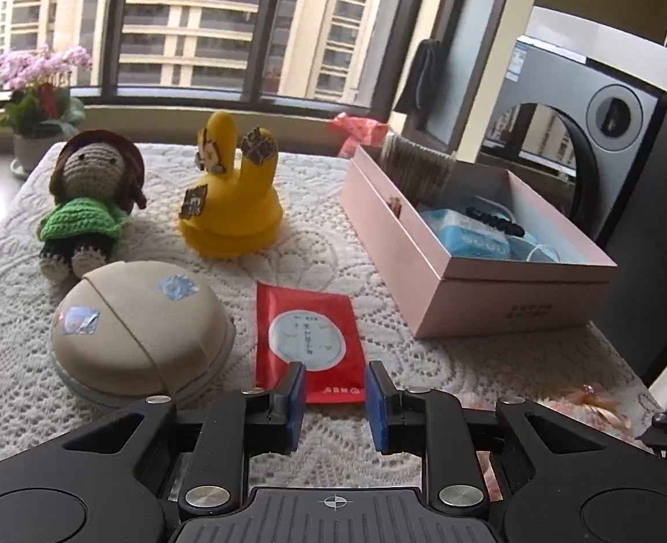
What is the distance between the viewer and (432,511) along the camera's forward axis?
57mm

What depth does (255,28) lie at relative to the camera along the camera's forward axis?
1.693 meters

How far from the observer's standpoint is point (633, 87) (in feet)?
2.753

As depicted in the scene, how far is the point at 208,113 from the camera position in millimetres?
1783

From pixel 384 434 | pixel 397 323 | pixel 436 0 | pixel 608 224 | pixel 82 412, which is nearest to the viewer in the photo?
pixel 384 434

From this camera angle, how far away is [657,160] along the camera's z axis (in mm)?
825

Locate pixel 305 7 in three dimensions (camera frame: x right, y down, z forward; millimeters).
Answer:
(-131, -1209, 1715)

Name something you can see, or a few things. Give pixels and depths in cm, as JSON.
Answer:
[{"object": "red packet", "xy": [310, 342], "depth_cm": 26.7}]

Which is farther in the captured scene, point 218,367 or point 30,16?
point 30,16

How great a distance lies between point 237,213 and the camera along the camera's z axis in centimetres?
32.4

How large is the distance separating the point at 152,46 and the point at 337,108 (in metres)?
0.952

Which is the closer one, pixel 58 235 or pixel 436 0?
pixel 58 235

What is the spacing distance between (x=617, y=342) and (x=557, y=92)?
0.739m

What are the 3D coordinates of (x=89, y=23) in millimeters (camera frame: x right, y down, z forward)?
(-1070, -1076, 1431)

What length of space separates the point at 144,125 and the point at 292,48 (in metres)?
0.771

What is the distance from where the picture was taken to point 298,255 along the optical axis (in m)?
0.350

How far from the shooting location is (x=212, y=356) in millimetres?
210

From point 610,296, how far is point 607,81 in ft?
1.927
